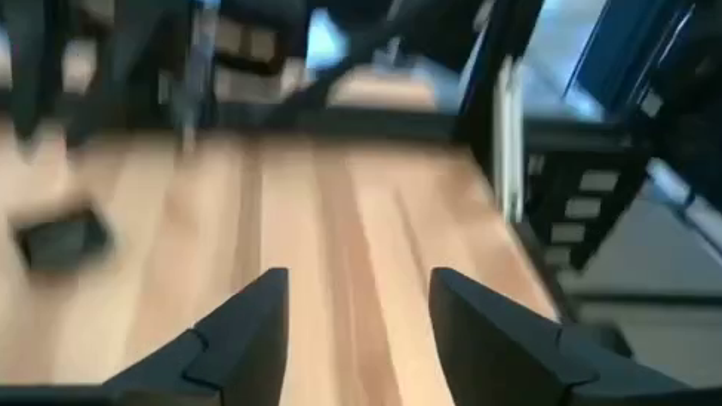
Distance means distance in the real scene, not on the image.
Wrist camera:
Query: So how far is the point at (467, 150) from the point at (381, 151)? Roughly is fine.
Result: Approximately 104 mm.
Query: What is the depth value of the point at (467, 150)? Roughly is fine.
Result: Maybe 564 mm.
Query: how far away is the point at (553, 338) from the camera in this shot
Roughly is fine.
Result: Depth: 74 mm.
